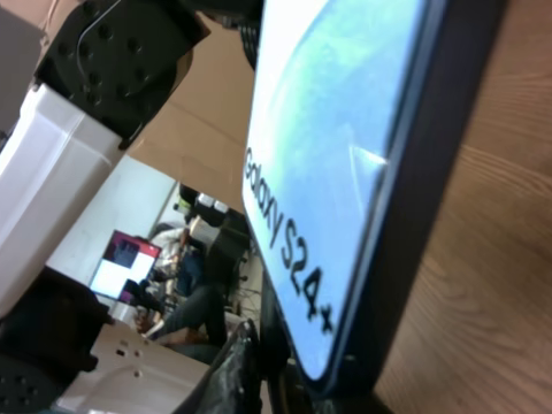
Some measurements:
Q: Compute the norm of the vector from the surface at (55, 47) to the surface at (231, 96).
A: 63.3 cm
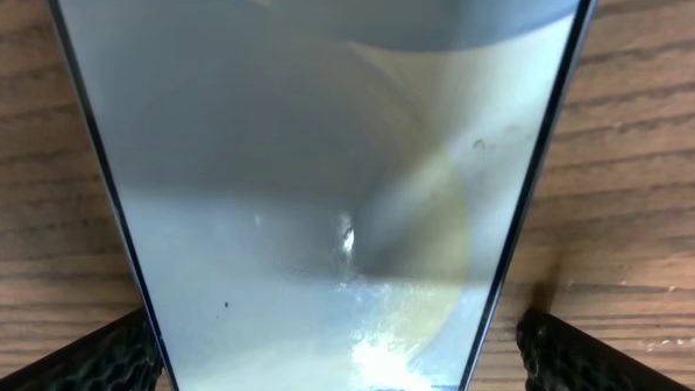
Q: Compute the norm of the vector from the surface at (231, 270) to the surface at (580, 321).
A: 8.6 cm
